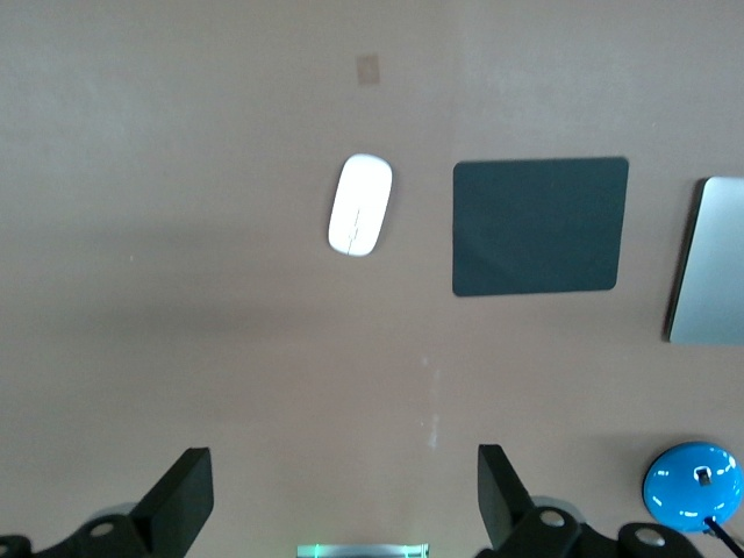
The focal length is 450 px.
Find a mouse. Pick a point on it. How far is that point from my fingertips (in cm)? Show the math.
Where the fingertips would meet: at (347, 454), depth: about 16.4 cm
Mouse: at (365, 183), depth: about 51.4 cm
Ahead = object depth - fingertip depth = 51.4 - 16.4 = 35.0 cm
Right of the fingertips: about -0.1 cm
Down from the fingertips: about -17.7 cm
Total distance = sqrt(ahead^2 + right^2 + down^2) = sqrt(35.0^2 + (-0.1)^2 + (-17.7)^2) = 39.2 cm
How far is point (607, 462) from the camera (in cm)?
64.3
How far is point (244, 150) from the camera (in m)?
0.513
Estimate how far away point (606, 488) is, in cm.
65.5
